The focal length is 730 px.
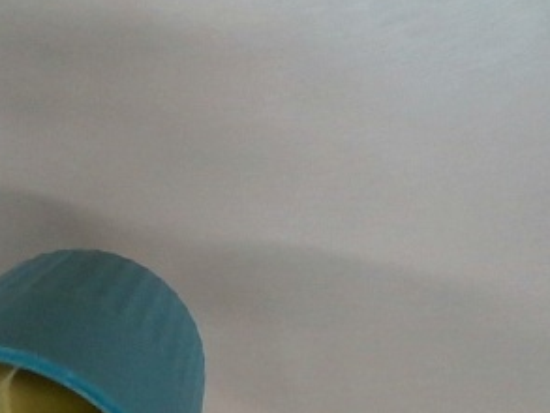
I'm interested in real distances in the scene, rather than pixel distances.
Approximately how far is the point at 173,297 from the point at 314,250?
0.11m

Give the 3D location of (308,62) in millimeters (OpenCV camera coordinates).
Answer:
(13, -55, 281)

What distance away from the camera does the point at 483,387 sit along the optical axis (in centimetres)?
32.2

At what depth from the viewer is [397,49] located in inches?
11.07

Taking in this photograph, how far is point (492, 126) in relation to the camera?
0.953 ft

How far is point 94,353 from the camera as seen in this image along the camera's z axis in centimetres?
13.6

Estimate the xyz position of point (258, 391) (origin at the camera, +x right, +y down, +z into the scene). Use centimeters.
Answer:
(-0.8, 8.1, 31.8)

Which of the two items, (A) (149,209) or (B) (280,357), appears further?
(B) (280,357)

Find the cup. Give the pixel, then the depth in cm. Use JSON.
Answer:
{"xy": [29, 406], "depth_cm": 21.4}

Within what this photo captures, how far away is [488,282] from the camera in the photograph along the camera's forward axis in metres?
0.31

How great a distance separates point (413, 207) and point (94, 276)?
15.9cm

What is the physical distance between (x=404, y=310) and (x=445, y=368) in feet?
0.11

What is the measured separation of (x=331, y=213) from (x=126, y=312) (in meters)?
0.15

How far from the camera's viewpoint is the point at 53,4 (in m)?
0.27

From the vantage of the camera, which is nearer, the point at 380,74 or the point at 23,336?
the point at 23,336

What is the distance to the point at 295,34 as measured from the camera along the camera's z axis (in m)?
0.28

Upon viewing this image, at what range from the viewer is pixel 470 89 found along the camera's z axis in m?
0.29
